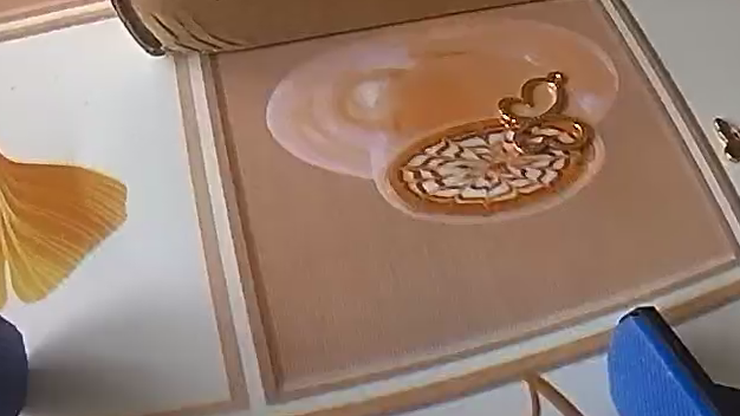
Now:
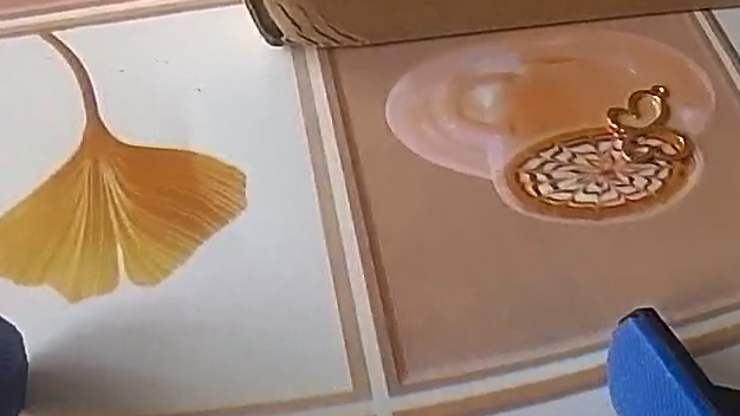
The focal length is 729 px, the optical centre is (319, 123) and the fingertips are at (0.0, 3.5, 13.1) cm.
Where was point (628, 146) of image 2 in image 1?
[520, 137]
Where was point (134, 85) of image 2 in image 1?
[24, 102]
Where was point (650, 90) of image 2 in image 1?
[545, 77]
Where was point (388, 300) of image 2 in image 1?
[266, 307]
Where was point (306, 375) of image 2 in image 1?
[187, 385]
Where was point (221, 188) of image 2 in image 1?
[104, 200]
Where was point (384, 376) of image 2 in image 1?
[262, 384]
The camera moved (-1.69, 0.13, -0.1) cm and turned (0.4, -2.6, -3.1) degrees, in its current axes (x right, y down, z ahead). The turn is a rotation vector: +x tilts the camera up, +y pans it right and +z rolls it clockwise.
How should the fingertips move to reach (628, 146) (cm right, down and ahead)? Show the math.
In image 1: (520, 137)
Lens distortion: too large to triangulate
Depth by eye: about 13.9 cm
Right of the camera: about 6.3 cm
Down from the camera: about 0.5 cm
Offset = (right, down, depth) - fingertips = (6.3, 0.5, 13.9) - (0.0, 3.5, 13.1) = (6.3, -3.0, 0.8) cm
Is that point where the fingertips would close? no
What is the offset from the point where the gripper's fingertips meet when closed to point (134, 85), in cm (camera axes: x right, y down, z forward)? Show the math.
In image 1: (24, 102)
Lens distortion: too large to triangulate
Depth by eye: about 14.9 cm
Right of the camera = (x - centre x) * depth / focal length = (134 - 319) * 14.9 / 729 = -3.8 cm
Down from the camera = (y - centre y) * depth / focal length = (85 - 123) * 14.9 / 729 = -0.8 cm
Offset = (right, down, depth) - fingertips = (-3.8, -0.8, 14.9) - (0.0, 3.5, 13.1) = (-3.8, -4.3, 1.8) cm
Is that point where the fingertips would close? no
